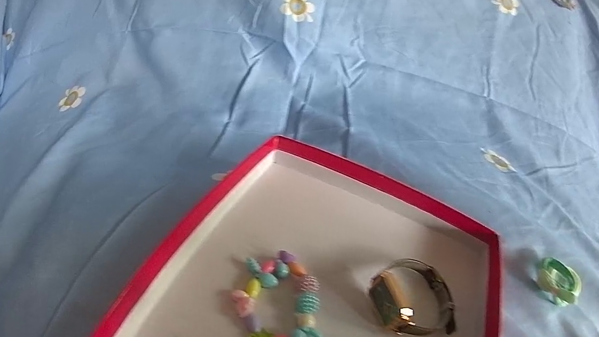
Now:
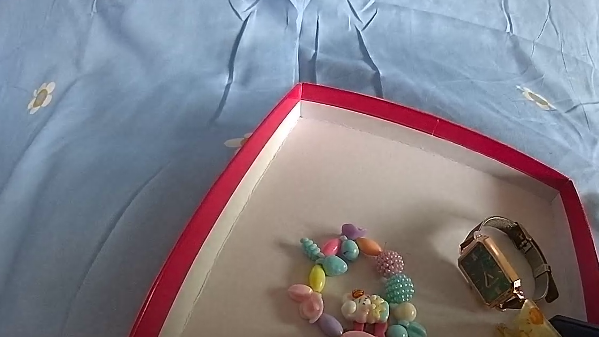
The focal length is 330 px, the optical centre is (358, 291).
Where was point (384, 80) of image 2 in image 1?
[353, 137]
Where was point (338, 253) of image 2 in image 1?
[272, 271]
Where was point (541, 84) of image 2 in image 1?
[507, 147]
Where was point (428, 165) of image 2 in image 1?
[367, 213]
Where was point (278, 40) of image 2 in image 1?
[275, 89]
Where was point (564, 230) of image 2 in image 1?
[482, 278]
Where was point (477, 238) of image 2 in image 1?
[382, 275]
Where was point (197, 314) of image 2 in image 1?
[166, 298]
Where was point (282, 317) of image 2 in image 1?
[222, 310]
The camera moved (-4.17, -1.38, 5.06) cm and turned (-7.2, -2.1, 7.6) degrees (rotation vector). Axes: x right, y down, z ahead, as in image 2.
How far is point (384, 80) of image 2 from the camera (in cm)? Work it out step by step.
Match in image 1: (353, 137)
Lens distortion: too large to triangulate
Estimated depth ≈ 25.0 cm
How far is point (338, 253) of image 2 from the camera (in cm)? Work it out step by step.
Match in image 1: (272, 271)
Lens distortion: small
With the camera's turn undone = (272, 271) rotated by (7.2, 2.1, -7.6) degrees = (279, 240)
Shift in x = 279 - 338 = -59 px
Pixels from centre = 279 - 358 = -79 px
Depth = (focal length × move right - pixels from centre × move ahead) / shift = (330 × (-4.17) - (-79) × 5.06) / (-59) = (-1376.1 - (-399.74)) / (-59) = -976.36 / (-59) = 16.5 cm
